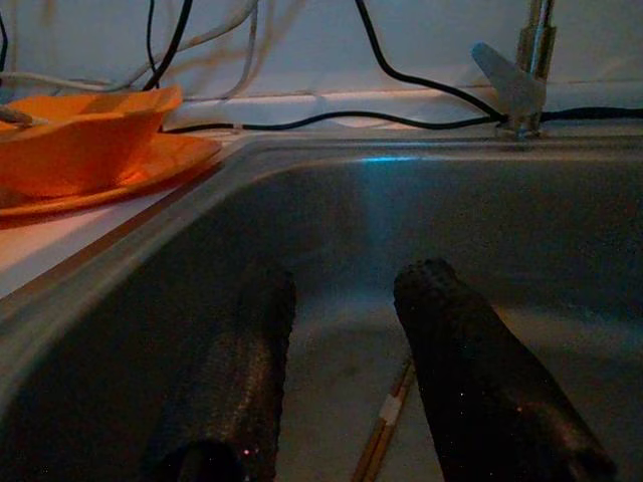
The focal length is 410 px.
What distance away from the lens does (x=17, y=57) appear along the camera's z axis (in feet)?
1.65

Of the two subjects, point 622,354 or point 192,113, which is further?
point 192,113

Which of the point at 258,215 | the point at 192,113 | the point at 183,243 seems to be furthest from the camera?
the point at 192,113

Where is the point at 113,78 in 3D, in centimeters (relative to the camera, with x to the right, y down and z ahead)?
(-24.7, -18.8, 47.8)

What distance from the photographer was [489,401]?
0.06 metres

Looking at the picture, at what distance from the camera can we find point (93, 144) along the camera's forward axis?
26.5cm

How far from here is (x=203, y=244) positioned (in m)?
0.27

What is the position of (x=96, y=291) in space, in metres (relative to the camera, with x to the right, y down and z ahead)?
(-0.110, 0.026, 0.197)

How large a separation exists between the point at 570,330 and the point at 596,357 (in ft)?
0.09

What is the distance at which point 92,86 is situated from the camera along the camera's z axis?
481mm

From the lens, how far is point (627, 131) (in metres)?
0.33

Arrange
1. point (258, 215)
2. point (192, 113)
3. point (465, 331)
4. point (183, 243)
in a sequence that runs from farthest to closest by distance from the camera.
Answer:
point (192, 113)
point (258, 215)
point (183, 243)
point (465, 331)

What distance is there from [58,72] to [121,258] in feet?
1.34

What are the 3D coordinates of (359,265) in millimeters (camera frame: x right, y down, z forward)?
(35, 26, 377)

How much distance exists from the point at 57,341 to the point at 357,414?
0.22 meters

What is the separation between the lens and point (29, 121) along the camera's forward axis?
235 mm

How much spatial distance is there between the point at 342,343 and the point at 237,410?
321 millimetres

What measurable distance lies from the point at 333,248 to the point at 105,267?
0.656 feet

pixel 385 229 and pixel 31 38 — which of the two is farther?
pixel 31 38

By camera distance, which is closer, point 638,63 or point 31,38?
point 638,63

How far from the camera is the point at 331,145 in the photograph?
0.38 meters

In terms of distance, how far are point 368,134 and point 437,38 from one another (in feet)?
0.35

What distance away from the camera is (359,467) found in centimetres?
27.6
